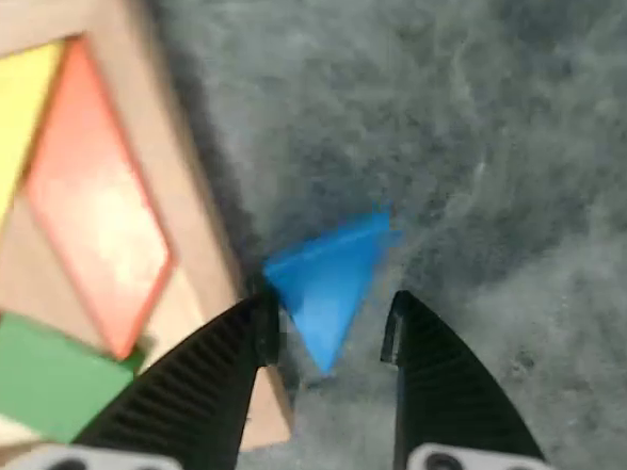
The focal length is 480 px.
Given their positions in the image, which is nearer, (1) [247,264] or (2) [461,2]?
(2) [461,2]

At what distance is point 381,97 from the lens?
10.4 centimetres

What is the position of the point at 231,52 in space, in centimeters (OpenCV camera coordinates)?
(-1.7, -3.9, 10.1)

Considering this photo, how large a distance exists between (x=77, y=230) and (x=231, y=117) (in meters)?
0.04

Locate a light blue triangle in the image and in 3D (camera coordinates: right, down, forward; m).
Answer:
(331, 277), at (0.004, 0.010, 0.114)

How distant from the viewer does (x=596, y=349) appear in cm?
12.8

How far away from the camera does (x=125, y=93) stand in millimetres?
95

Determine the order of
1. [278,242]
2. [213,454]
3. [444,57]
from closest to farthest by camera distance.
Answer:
1. [213,454]
2. [444,57]
3. [278,242]

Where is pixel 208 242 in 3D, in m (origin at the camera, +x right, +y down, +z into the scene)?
(-0.024, 0.002, 0.109)

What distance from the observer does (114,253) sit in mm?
109

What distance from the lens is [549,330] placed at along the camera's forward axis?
126 mm

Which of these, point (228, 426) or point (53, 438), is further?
point (53, 438)

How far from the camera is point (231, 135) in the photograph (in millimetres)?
109

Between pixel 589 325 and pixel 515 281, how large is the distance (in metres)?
0.02

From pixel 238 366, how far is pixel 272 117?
2.12 inches

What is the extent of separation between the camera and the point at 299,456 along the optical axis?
15.0 cm

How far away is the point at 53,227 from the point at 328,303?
0.06m

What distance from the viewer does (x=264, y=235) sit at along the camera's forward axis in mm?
120
